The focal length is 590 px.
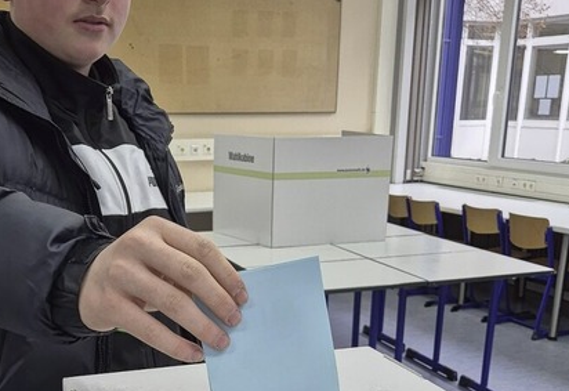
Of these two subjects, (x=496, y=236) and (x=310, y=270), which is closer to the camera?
(x=310, y=270)

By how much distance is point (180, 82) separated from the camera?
4.66 metres

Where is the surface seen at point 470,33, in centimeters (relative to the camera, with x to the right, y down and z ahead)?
(170, -149, 553)

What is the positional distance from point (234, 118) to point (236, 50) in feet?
1.84

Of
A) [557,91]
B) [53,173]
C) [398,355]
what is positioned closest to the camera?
[53,173]

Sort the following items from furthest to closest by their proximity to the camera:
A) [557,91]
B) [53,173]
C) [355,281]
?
[557,91] > [355,281] > [53,173]

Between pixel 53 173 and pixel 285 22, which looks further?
pixel 285 22

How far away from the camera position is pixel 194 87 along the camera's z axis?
4718mm

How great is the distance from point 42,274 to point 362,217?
264 centimetres

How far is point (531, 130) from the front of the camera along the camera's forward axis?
504 cm

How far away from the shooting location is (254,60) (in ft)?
16.1

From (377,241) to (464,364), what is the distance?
3.47 ft

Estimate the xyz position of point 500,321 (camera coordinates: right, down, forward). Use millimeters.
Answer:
(1437, 836, 4119)

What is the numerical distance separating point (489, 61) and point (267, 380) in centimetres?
528

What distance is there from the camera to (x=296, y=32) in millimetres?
5039

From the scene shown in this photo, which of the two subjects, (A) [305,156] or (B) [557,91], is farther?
(B) [557,91]

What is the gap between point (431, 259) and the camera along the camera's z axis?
2.89 meters

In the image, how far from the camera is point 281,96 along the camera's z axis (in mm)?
5064

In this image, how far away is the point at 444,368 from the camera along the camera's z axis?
3419mm

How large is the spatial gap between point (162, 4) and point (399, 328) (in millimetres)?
2985

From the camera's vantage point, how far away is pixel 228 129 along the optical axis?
16.2 feet

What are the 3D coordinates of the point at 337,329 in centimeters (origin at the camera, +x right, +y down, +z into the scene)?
(35, 91, 408)

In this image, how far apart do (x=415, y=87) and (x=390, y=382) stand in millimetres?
5072
